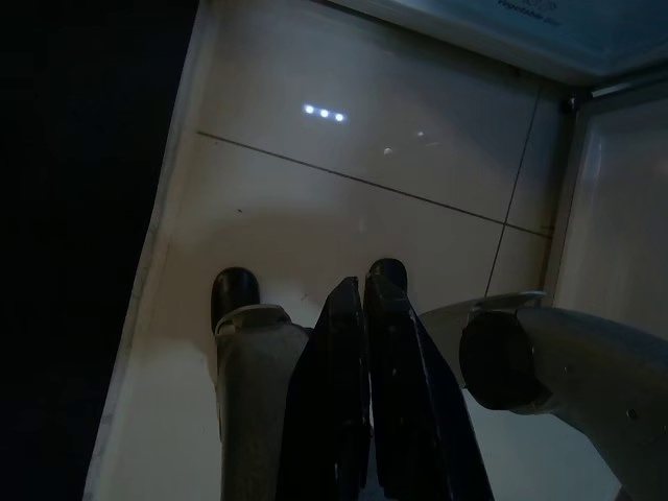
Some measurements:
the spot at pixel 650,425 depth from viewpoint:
21.7 centimetres
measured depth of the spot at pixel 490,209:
76.7 centimetres
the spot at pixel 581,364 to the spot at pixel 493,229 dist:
53.2 centimetres
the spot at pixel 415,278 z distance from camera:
73.3 centimetres
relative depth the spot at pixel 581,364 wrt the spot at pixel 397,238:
-45.4 centimetres
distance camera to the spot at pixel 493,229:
77.0 centimetres
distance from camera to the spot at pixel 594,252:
69.3 centimetres
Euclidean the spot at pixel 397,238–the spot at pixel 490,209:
18.9 centimetres
